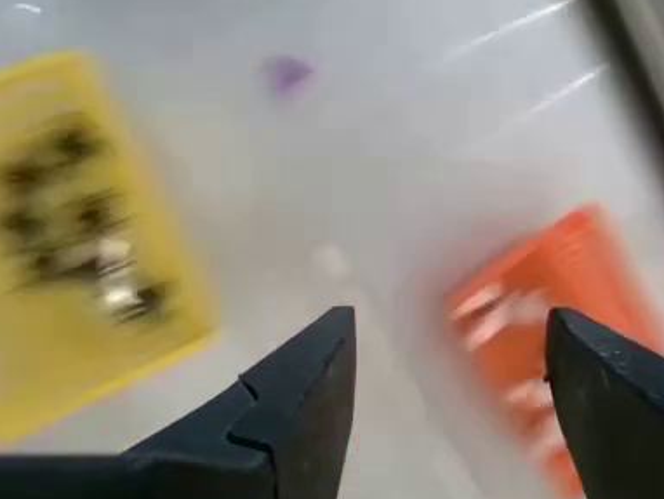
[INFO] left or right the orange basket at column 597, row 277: right
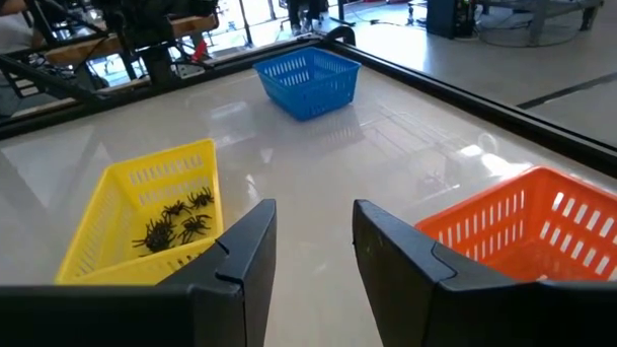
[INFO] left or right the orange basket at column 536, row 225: right
